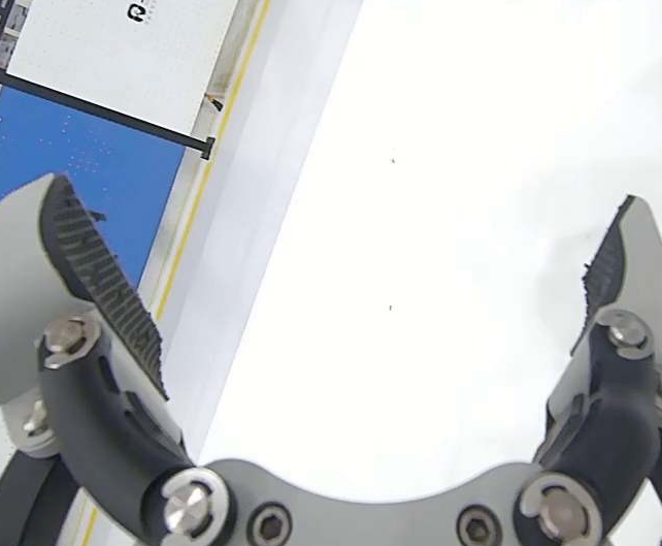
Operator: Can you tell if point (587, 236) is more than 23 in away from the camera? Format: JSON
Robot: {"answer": false}
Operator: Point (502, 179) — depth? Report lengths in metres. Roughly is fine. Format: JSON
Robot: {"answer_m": 0.28}
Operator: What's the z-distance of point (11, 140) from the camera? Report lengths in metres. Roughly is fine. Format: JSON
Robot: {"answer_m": 2.40}
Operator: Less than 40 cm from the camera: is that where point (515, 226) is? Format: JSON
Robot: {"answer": true}
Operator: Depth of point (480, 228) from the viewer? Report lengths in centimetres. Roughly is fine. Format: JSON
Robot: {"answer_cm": 29}
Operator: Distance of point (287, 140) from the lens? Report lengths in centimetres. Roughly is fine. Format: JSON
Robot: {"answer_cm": 201}
